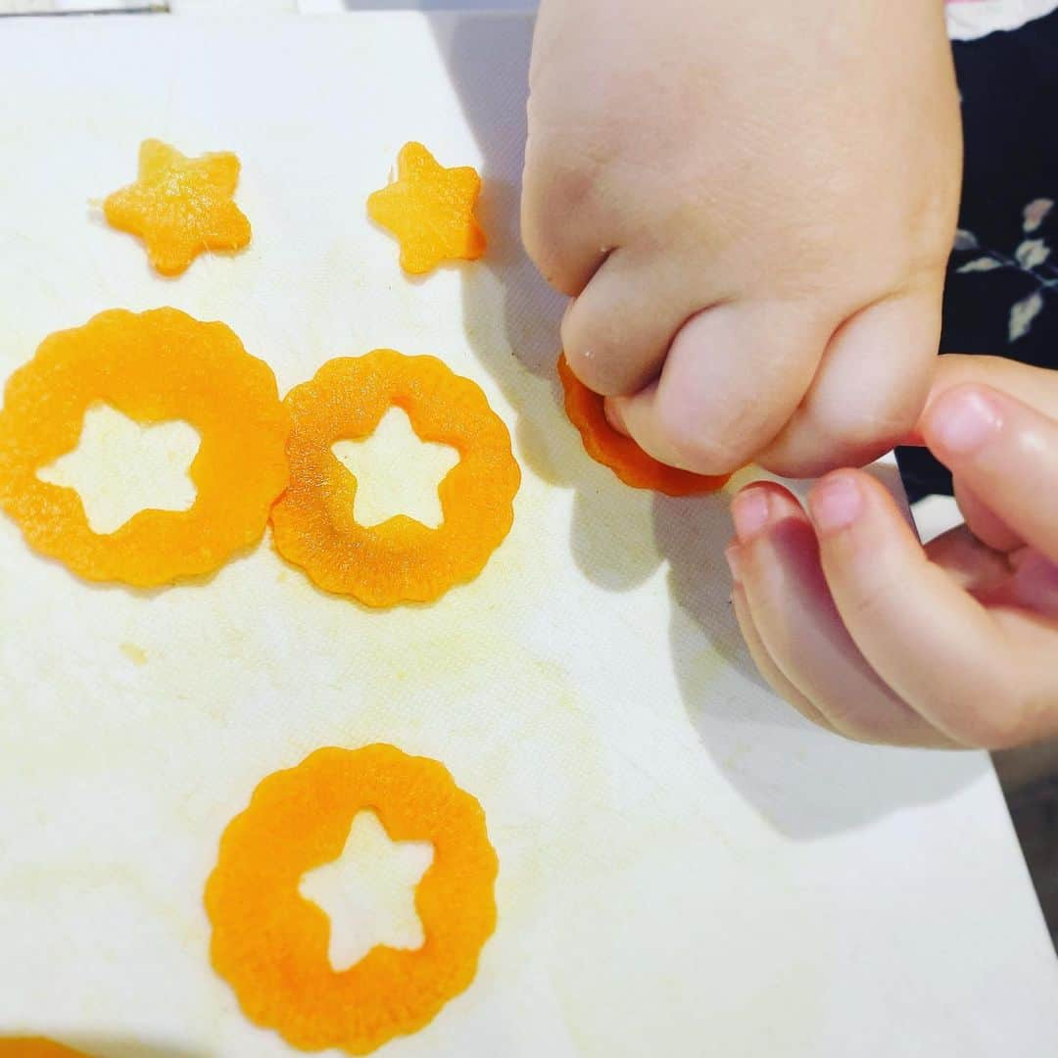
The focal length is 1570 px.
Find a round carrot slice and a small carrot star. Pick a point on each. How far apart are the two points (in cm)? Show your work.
Round carrot slice: at (399, 538), depth ≈ 22.3 cm
Small carrot star: at (180, 206), depth ≈ 22.6 cm
Gap across the image ≈ 5.8 cm
Depth gap = 22.6 - 22.3 = 0.3 cm
Total distance = √(gap across the image² + depth gap²) = √(5.8² + 0.3²) = 5.8 cm
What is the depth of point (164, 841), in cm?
20.9
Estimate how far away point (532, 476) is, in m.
0.23
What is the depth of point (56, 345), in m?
0.22
